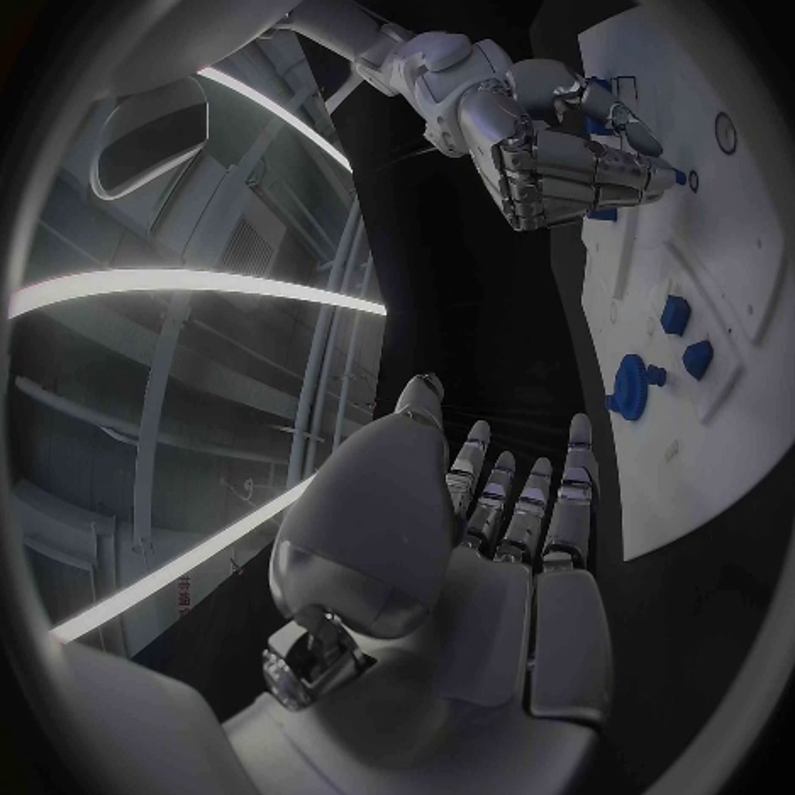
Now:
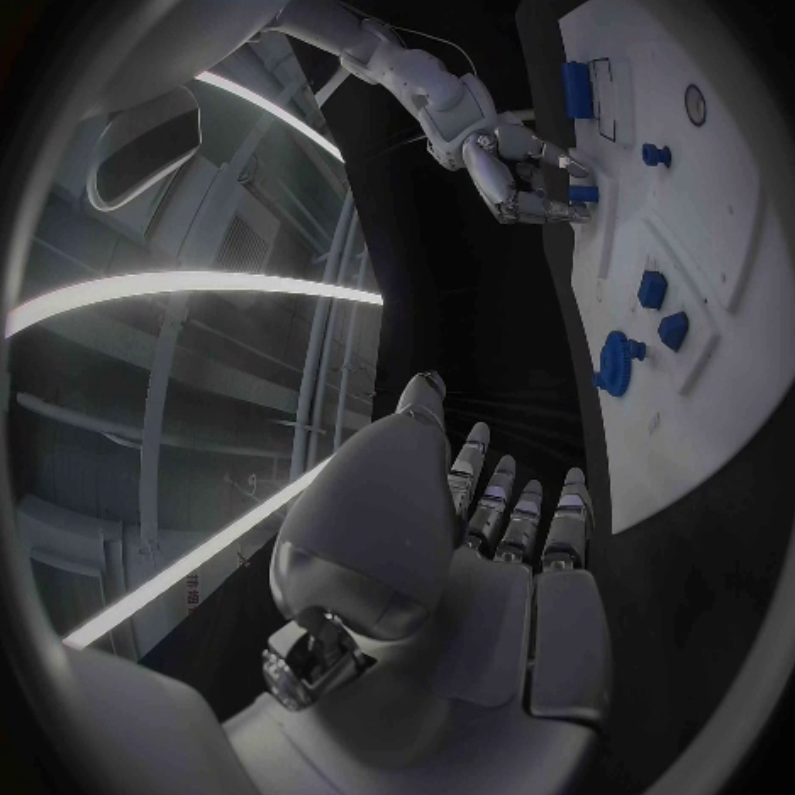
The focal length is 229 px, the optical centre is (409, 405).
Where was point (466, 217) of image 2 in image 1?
[473, 231]
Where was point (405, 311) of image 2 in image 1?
[408, 320]
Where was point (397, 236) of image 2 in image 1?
[402, 247]
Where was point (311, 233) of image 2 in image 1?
[316, 240]
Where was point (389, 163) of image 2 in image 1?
[396, 173]
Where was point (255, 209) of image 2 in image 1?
[261, 212]
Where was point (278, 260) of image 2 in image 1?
[283, 265]
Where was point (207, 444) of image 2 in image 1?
[205, 446]
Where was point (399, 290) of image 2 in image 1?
[402, 301]
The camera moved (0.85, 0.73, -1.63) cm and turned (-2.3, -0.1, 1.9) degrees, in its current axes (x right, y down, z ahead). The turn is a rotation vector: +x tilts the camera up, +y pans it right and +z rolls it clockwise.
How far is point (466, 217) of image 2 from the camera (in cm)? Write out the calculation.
In image 1: (473, 231)
Lens distortion: too large to triangulate
Depth by eye ≈ 112.7 cm
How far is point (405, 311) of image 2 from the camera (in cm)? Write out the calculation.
In image 1: (408, 320)
Lens distortion: too large to triangulate
Depth by eye ≈ 174.1 cm
